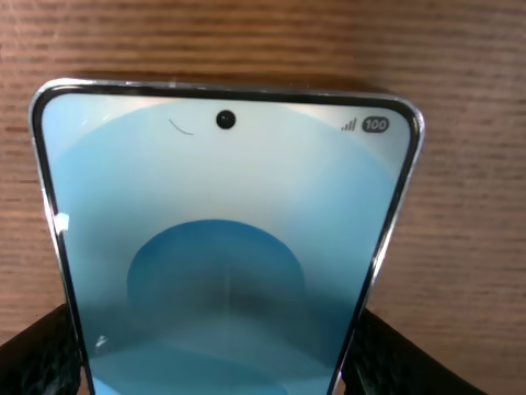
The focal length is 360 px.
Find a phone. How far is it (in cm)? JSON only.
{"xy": [224, 190], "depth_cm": 6.9}
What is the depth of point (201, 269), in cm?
7.8
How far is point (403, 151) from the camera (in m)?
0.065
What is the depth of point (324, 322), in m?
0.085
